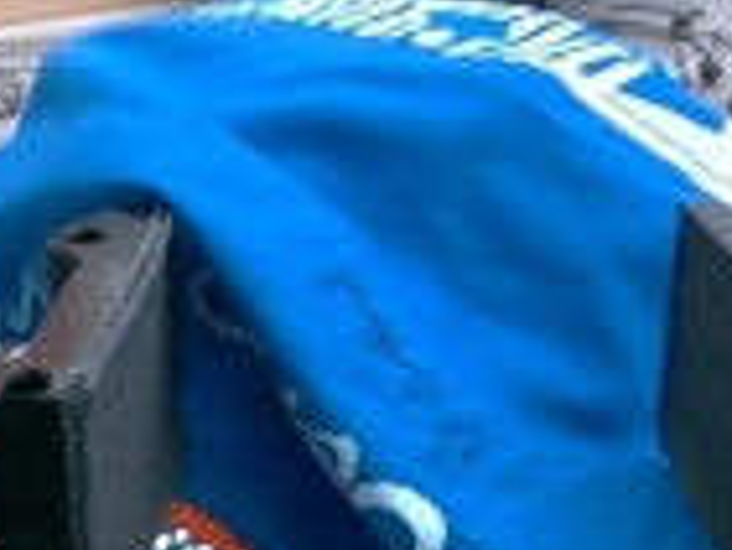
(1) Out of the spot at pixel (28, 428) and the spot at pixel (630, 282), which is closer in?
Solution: The spot at pixel (28, 428)
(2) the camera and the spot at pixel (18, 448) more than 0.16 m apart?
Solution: Nope
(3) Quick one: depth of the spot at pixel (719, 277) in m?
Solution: Approx. 0.102 m
